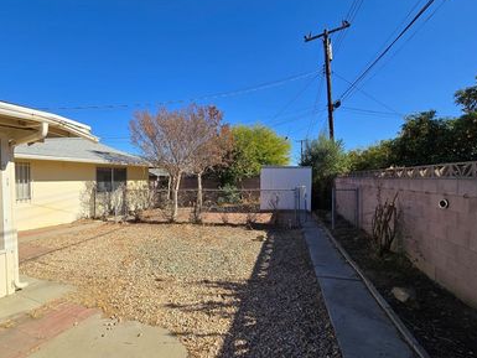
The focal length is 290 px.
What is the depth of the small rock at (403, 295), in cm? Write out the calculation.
Edges: (390, 292), (414, 297)
Real size ≈ 30.2 cm
Size in the image = √((414 - 390)² + (297 - 292)²) = 25 px
Depth = focal length · real size / size in the image = 290 · 30.2 / 25 = 350.3 cm
